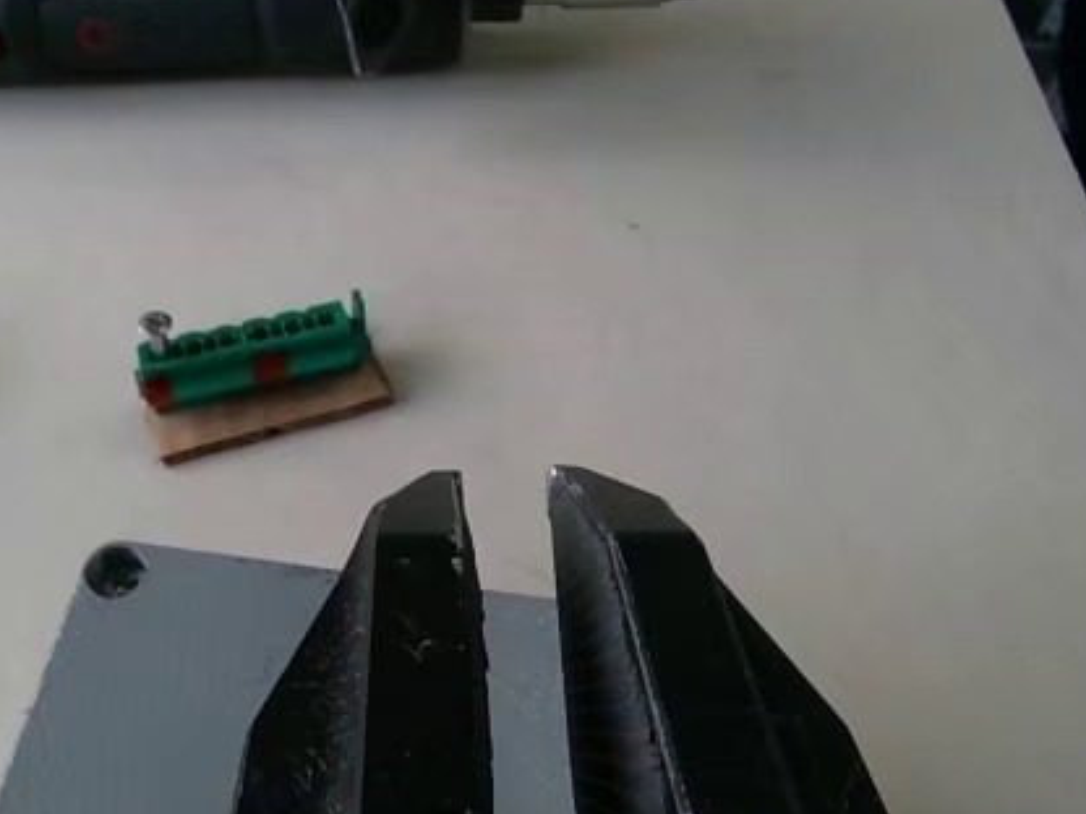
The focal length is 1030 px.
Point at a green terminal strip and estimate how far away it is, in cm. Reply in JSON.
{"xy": [220, 363], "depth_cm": 20.8}
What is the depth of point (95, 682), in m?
0.13
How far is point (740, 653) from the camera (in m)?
0.07
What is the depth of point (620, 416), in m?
0.22
